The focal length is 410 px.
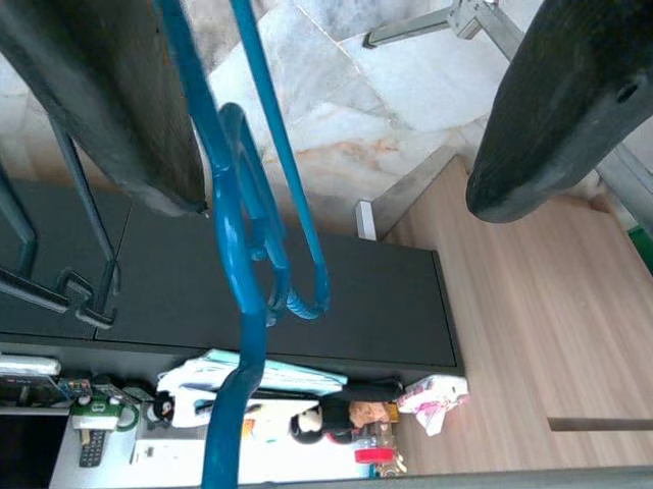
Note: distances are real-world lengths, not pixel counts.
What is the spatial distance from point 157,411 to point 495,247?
890 mm

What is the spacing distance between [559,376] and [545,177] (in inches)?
34.81

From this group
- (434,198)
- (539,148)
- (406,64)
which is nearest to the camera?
(539,148)

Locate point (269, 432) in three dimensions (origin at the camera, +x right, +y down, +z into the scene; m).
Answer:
(-0.145, 0.453, 1.019)

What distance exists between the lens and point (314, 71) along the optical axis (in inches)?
35.59

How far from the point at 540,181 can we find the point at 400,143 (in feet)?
3.468

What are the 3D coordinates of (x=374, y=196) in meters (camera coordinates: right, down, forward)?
(0.147, -0.177, 1.262)

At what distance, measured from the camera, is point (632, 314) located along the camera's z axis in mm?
1013

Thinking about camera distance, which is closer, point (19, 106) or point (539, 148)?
point (539, 148)

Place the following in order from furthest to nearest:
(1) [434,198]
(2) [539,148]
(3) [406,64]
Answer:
1. (1) [434,198]
2. (3) [406,64]
3. (2) [539,148]

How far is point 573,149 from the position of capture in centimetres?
6.8

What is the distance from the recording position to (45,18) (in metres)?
0.063

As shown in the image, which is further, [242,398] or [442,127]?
[442,127]

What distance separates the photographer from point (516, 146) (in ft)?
0.251

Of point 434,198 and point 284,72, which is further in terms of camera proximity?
point 434,198

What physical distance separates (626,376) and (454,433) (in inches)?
15.52

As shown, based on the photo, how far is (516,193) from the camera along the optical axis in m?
0.083

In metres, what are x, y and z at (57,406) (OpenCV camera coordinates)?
(-0.596, 0.340, 0.888)

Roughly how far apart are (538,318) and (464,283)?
0.607 feet

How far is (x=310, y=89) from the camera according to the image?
94.1 cm

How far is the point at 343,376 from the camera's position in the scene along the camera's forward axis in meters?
0.890

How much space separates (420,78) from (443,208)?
35.5cm

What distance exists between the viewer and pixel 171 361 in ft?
2.547
